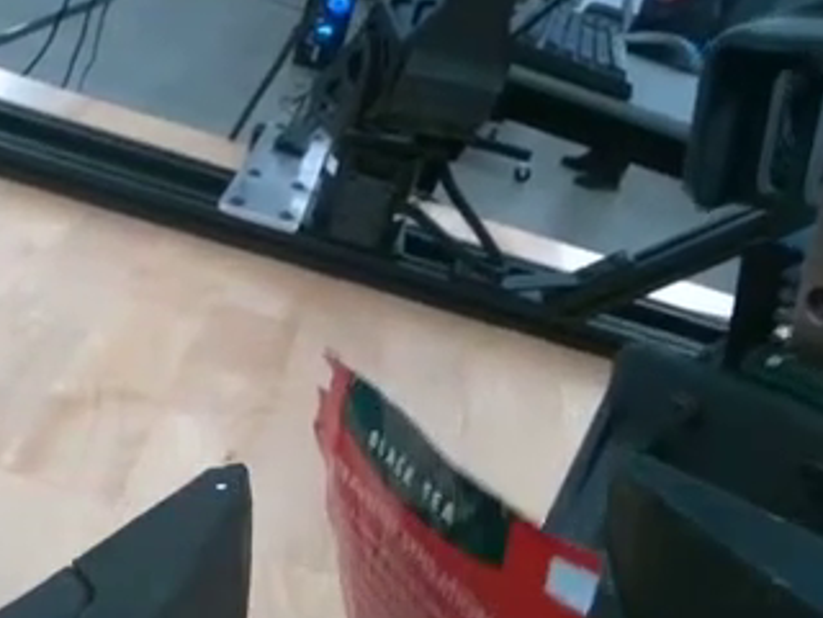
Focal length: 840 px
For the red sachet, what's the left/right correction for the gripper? 0.2 inches right.
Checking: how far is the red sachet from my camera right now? 3.9 inches.
